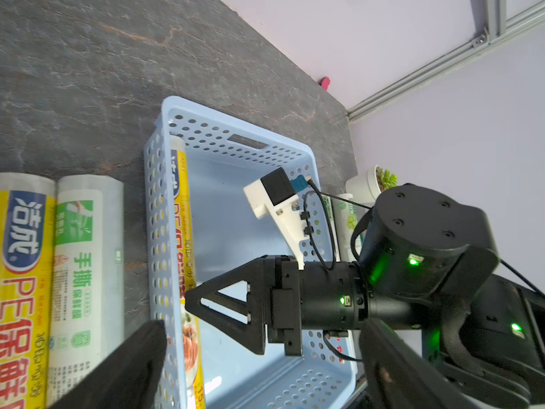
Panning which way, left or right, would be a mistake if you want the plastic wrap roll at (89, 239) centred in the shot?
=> Right
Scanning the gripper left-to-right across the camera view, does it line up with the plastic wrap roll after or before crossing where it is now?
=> Before
